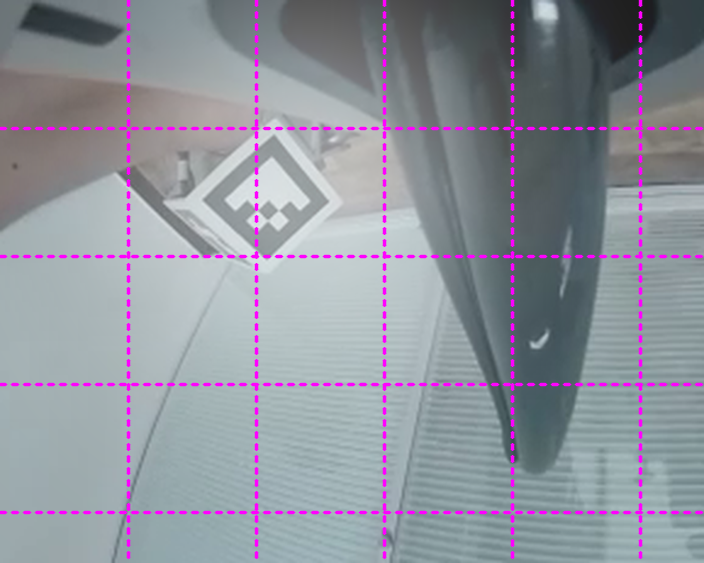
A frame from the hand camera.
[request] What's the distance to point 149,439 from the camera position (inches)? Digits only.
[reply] 58.9
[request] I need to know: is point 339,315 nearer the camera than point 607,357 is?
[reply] no
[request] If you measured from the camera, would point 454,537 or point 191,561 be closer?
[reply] point 454,537
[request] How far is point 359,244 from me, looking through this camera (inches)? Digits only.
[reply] 58.9
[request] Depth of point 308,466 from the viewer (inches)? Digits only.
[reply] 40.3
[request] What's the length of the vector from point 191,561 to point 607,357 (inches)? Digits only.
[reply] 56.0
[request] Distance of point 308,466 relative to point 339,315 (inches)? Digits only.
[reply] 20.2
